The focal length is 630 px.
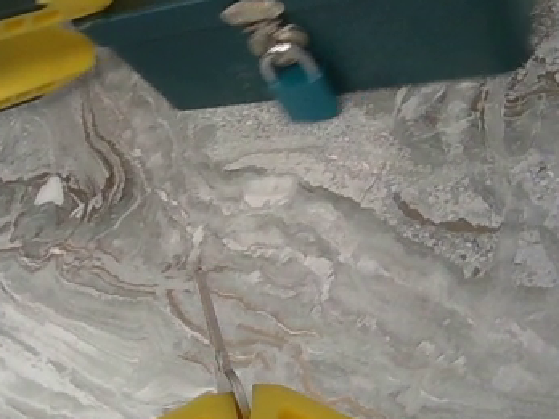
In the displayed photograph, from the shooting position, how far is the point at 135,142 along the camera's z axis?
31.7 centimetres

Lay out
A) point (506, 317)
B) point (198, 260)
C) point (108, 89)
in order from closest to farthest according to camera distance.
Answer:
point (506, 317)
point (198, 260)
point (108, 89)

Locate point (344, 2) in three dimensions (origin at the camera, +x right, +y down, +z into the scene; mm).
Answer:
(22, -70, 212)

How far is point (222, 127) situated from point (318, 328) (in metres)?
0.109

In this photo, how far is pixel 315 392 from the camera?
0.226 meters

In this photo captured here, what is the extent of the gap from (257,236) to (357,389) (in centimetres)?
7.5

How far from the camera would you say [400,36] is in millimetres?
225

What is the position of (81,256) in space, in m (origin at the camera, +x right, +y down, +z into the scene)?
(-0.097, 0.023, 0.302)

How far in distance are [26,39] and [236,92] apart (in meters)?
0.116

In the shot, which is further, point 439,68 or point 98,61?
point 98,61

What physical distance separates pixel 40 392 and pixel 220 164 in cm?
13.2

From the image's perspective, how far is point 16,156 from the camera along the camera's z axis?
356 mm

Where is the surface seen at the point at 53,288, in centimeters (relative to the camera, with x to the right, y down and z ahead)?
(-11.1, 3.9, 30.2)

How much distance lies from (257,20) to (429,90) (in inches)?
2.99

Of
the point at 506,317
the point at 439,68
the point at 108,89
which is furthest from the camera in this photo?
the point at 108,89

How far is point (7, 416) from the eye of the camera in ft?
0.929

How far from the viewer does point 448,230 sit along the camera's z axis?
22.8 cm

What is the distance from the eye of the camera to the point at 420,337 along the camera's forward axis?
0.716 ft

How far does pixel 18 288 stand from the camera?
1.026 ft

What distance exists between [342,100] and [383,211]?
0.185 feet

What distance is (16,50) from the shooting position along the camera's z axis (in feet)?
1.004

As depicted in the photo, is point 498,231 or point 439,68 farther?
point 439,68
